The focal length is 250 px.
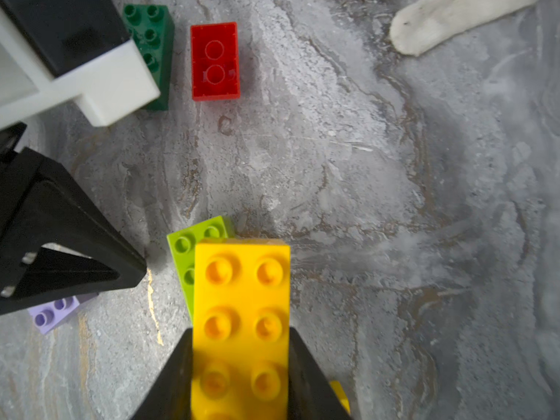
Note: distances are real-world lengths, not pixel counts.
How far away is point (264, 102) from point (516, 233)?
0.645 ft

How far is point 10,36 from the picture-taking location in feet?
0.207

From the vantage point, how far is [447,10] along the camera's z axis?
0.644 ft

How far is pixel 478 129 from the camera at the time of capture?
200mm

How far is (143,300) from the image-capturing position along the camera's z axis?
0.548ft

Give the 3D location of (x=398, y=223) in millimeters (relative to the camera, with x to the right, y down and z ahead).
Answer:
(82, 8, 191)

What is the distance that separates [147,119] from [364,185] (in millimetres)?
165

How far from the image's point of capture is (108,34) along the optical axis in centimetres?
7.8

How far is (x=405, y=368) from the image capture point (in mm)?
188

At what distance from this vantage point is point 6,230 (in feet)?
0.283

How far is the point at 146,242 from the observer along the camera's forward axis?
6.62 inches

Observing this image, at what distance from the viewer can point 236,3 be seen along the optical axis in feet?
0.592

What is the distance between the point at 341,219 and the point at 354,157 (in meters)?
0.043

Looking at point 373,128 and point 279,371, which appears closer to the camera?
point 279,371

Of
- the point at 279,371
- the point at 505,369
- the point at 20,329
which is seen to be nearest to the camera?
the point at 279,371

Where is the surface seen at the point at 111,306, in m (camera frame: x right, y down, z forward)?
(-0.121, 0.065, 0.164)

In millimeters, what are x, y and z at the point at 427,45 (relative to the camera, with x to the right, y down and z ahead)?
(104, -111, 193)

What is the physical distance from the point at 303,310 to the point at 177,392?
125 mm

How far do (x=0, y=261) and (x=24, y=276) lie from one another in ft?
0.095

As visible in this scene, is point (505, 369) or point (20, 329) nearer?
point (20, 329)

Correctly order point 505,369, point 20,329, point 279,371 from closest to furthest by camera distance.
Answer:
1. point 279,371
2. point 20,329
3. point 505,369

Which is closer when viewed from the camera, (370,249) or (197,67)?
(197,67)

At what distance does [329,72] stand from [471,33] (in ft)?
0.354
